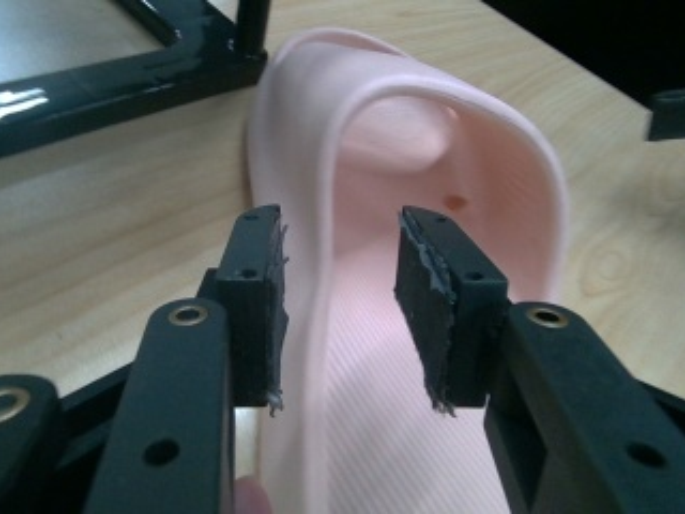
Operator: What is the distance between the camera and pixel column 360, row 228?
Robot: Approximately 0.202 meters.
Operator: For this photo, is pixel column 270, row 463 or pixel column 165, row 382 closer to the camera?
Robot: Pixel column 165, row 382.
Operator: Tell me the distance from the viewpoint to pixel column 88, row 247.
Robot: Approximately 0.160 meters.
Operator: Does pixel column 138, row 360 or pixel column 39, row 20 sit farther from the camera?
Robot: Pixel column 39, row 20.
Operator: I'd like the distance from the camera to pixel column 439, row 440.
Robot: Approximately 0.157 meters.
